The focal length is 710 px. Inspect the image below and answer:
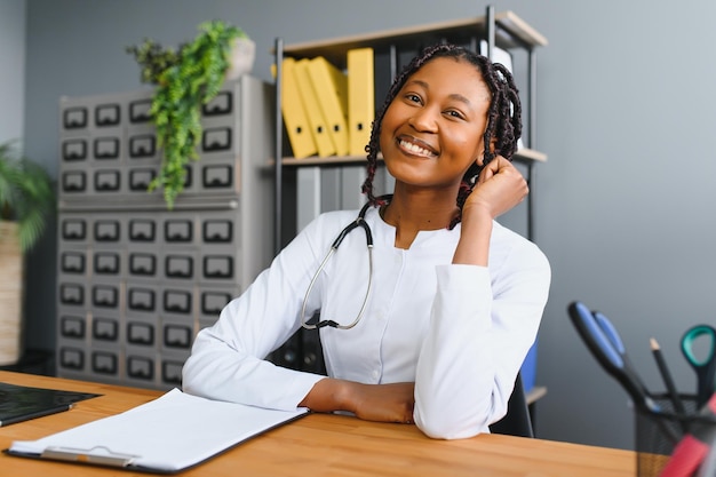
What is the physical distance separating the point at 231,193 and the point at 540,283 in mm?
1751

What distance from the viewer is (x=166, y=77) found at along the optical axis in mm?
2805

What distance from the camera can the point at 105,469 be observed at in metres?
0.77

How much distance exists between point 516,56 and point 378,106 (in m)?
0.65

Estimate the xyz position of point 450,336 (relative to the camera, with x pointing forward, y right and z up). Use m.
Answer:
(1.02, 0.13, -0.14)

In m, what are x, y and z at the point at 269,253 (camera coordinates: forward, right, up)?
(2.88, -0.36, -0.06)

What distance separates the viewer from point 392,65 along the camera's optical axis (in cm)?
252

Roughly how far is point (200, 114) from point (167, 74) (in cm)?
20

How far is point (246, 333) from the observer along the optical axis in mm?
1340

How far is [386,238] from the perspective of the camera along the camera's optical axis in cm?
139

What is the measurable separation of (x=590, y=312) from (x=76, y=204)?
2.96 meters

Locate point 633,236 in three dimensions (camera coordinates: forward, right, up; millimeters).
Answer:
(2562, 990, 8)

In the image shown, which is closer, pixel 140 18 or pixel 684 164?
pixel 684 164

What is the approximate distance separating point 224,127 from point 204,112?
121 mm

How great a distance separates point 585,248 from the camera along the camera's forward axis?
2.64 m

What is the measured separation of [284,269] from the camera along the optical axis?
143 cm

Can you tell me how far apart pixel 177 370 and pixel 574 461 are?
2.31 m

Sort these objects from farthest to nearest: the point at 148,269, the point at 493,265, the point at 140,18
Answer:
the point at 140,18 → the point at 148,269 → the point at 493,265

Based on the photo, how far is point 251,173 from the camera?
2754mm

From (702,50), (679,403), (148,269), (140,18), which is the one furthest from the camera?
(140,18)

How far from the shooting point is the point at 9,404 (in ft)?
3.47

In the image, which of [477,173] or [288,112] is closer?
[477,173]

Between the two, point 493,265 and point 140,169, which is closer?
point 493,265
